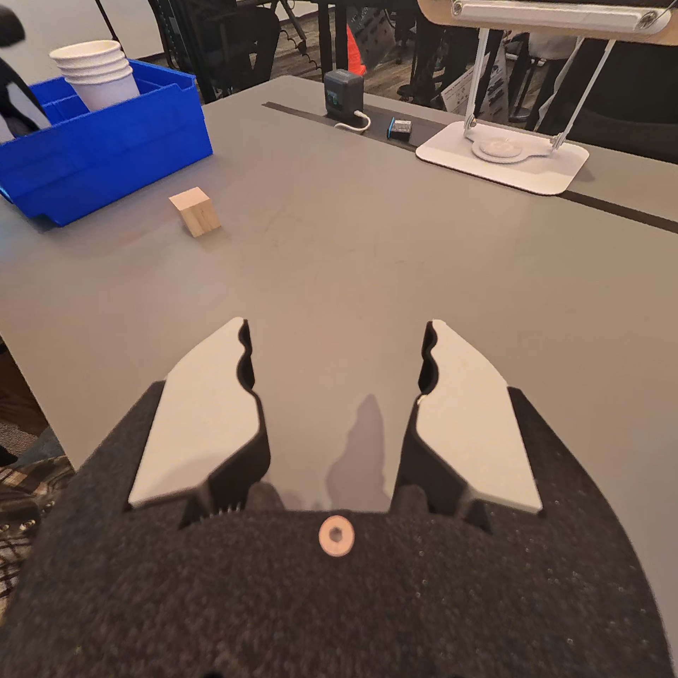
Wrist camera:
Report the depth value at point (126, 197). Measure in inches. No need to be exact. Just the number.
17
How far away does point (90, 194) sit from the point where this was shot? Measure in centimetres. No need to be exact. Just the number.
40
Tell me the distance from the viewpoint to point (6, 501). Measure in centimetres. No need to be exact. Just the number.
27
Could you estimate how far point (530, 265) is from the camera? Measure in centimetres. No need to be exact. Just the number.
31
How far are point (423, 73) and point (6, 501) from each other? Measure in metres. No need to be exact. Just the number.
3.03
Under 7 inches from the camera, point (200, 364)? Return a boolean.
True
